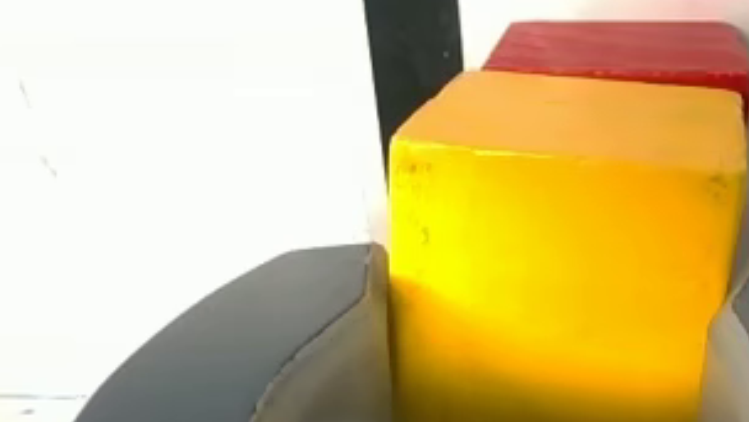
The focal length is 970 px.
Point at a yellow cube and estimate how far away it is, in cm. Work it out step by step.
Pixel: (565, 257)
Opposite edges: (389, 246), (724, 288)
Size in pixels = √((724 − 389)² + (288 − 246)²) = 338 px
Actual size ≈ 3.8 cm
Depth = focal length × actual size ÷ size in pixels = 970 × 3.8 ÷ 338 = 10.9 cm
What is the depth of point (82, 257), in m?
0.224
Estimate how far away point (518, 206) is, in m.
0.106
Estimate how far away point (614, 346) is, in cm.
10.8
